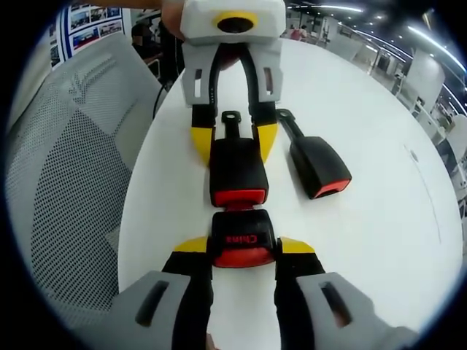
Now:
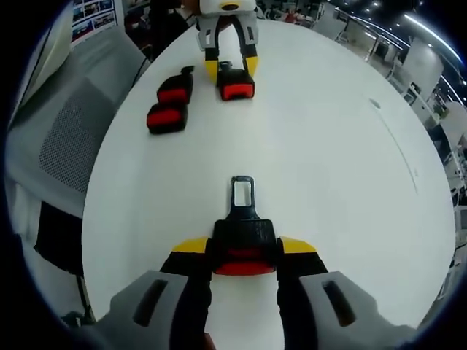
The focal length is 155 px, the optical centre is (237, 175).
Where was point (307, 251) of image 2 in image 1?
on the gripper
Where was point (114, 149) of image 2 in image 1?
[148, 270]
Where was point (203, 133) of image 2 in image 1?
hidden
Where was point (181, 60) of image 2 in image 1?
hidden
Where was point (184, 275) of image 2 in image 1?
on the gripper
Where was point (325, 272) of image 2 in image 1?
on the gripper
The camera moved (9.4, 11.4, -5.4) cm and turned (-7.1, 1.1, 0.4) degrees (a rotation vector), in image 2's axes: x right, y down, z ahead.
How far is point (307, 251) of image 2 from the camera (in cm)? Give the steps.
In image 1: it moves with the camera, so can't triangulate
Depth by eye ≈ 8.0 cm
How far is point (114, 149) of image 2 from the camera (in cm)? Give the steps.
In image 1: (148, 270)
Lens distortion: too large to triangulate
Depth by eye ≈ 17.0 cm
